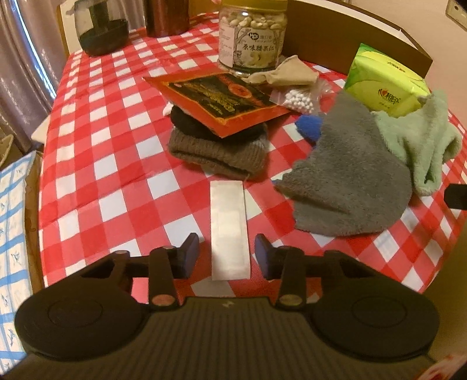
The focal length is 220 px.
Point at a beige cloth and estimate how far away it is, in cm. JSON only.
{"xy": [285, 74], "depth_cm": 25.4}
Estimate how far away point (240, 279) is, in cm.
15.8
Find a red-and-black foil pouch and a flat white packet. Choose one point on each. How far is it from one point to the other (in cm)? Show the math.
Red-and-black foil pouch: at (219, 102), depth ≈ 19.5 cm
Flat white packet: at (229, 227), depth ≈ 17.8 cm
Difference across the image ≈ 11.3 cm
Depth difference = 19.5 − 17.8 = 1.7 cm
Total distance = √(difference across the image² + depth difference²) = √(11.3² + 1.7²) = 11.4 cm
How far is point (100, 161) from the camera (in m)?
0.217
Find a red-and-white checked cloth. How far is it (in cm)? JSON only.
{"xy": [96, 163], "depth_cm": 21.6}
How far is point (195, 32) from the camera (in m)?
0.427
